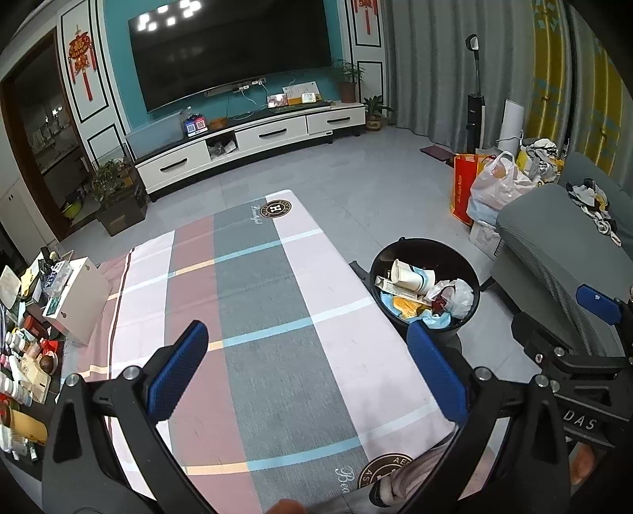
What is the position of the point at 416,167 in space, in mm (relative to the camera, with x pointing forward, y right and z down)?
(1621, 830, -652)

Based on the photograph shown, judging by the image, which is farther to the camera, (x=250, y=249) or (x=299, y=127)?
(x=299, y=127)

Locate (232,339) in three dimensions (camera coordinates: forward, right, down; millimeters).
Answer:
(376, -125, 143)

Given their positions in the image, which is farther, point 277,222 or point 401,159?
point 401,159

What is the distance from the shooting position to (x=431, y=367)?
0.083 meters

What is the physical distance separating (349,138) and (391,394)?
2277 mm

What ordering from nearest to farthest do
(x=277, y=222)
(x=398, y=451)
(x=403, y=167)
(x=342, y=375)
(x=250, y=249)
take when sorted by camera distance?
1. (x=398, y=451)
2. (x=342, y=375)
3. (x=250, y=249)
4. (x=277, y=222)
5. (x=403, y=167)

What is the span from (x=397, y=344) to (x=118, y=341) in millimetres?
541

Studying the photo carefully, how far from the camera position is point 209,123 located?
1.612 m

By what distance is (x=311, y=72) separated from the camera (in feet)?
5.872

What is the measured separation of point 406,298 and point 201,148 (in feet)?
5.901

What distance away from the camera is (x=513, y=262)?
605 millimetres

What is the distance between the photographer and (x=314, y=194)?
1463 millimetres

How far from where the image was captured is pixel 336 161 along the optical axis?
177.6cm

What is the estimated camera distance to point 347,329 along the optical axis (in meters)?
0.371

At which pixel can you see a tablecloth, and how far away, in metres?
(253, 301), 0.430 metres

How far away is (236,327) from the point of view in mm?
393

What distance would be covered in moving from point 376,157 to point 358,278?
1636 millimetres
